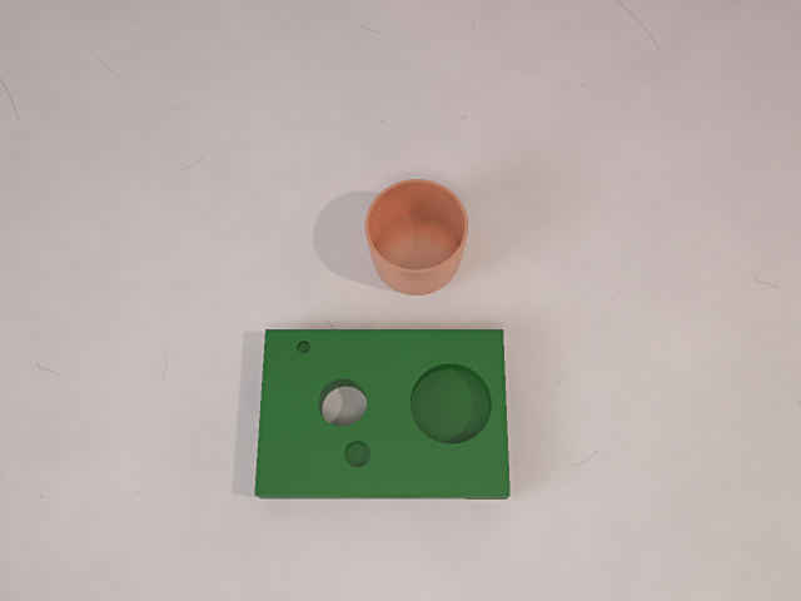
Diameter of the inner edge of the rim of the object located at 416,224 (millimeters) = 62
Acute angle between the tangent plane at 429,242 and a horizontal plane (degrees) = 0
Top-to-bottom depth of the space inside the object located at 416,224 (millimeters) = 43
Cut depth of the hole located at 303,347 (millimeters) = 5
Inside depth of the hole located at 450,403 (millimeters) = 15
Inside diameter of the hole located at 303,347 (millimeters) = 9
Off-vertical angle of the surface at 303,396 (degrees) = 90
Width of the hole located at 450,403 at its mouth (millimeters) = 51
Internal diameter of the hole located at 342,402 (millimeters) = 30
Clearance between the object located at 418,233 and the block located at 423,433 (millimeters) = 29
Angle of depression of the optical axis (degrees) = 70
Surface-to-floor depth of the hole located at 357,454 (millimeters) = 7
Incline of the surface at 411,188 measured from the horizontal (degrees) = 88
